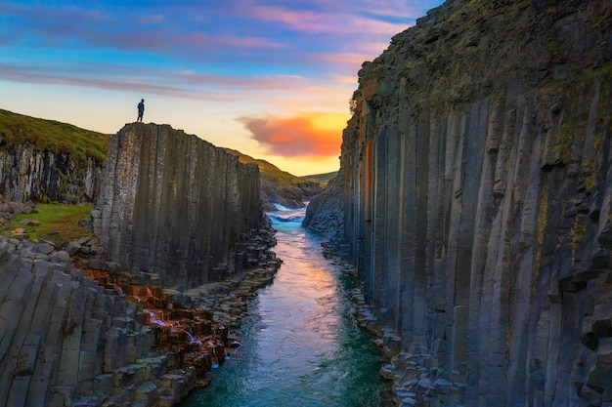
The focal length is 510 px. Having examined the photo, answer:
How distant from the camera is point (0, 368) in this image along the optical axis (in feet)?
37.3

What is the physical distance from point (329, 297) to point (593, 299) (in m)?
22.4

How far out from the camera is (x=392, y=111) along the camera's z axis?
77.2ft

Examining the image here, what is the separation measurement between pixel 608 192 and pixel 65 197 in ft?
111

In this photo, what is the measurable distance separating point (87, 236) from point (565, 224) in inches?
765

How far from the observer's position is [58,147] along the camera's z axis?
35469mm

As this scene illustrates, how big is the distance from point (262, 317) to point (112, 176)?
10.0 metres

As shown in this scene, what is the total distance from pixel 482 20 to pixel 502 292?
348 inches

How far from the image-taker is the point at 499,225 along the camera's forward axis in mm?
12734

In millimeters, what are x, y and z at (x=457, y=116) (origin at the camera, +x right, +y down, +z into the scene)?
(4706, -2711, 15922)

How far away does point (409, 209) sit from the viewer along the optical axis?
1964cm

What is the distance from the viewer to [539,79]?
12.9m

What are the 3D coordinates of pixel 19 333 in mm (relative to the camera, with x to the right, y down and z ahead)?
(-6699, 3036, 11930)

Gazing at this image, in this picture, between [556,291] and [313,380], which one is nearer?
[556,291]

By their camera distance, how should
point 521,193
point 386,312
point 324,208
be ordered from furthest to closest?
point 324,208, point 386,312, point 521,193

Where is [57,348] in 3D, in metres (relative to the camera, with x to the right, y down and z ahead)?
(-6.28, 3.68, 12.91)

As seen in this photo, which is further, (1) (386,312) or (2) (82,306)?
(1) (386,312)

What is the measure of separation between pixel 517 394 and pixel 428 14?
18.0m

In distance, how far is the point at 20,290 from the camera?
12086mm

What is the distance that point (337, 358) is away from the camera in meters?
20.2

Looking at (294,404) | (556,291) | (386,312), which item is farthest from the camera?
(386,312)

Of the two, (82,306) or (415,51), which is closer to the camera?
(82,306)

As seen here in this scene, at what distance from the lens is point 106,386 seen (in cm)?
1389
